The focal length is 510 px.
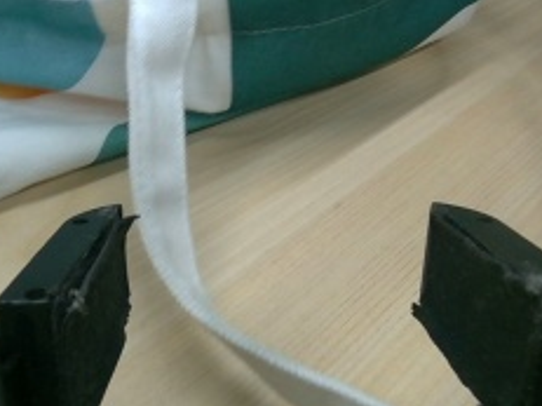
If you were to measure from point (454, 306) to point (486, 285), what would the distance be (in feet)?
0.036

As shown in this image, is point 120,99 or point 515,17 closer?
point 120,99

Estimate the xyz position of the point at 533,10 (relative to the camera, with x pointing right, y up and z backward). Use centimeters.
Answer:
(17.4, 12.8, -34.9)

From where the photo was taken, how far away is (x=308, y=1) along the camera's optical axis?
194 mm

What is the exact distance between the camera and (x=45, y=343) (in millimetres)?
66

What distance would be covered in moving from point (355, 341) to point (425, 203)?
76 mm

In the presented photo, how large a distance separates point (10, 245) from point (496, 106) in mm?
241

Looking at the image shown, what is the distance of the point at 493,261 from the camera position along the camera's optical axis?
3.24 inches

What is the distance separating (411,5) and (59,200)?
175mm

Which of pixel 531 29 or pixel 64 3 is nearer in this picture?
pixel 64 3

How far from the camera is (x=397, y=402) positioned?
16.5cm

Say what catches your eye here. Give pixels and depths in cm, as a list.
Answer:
- strap (167,156): 16.1 cm

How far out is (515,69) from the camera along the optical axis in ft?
0.984

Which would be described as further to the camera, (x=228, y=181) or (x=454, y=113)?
(x=454, y=113)

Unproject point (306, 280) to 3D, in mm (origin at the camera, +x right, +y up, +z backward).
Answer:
(12, -28, -188)

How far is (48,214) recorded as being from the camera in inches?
7.35

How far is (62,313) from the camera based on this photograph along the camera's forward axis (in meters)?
0.068

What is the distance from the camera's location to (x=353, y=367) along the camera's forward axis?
170mm
